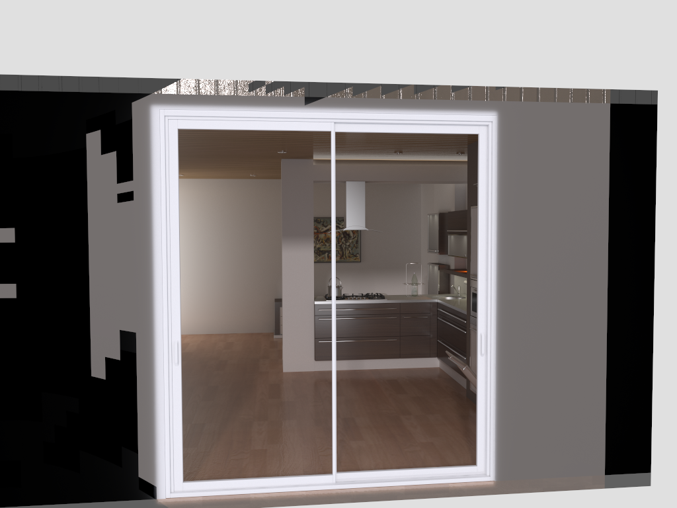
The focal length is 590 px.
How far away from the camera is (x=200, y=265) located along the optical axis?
10189 mm

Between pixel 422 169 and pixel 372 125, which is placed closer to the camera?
pixel 372 125

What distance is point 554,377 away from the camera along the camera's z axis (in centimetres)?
423

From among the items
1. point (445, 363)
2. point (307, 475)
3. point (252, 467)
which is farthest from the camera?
point (445, 363)

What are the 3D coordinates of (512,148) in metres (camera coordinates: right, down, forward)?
(1.23, -0.74, 4.13)

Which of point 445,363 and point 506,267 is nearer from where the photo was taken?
point 506,267

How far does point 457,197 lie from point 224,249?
14.0 feet

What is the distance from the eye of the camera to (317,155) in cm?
701

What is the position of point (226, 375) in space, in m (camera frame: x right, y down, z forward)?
(-1.40, 1.51, 7.31)

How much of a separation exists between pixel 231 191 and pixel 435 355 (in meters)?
4.71

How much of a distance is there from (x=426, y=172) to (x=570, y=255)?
3.58 m

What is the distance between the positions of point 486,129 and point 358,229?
140 inches

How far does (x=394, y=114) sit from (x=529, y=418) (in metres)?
2.37

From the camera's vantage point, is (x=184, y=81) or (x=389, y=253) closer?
(x=184, y=81)

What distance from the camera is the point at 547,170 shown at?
13.6ft

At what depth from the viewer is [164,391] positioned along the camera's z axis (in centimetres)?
393

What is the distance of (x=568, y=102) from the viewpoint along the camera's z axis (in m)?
4.15

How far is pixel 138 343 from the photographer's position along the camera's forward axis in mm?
3889

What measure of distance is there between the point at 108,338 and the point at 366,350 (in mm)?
4143

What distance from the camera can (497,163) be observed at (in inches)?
162

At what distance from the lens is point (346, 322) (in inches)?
294

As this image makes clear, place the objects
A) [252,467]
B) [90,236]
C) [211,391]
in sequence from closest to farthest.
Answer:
[90,236]
[252,467]
[211,391]

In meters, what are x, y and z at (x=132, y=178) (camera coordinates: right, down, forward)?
(-1.35, -0.50, 3.84)
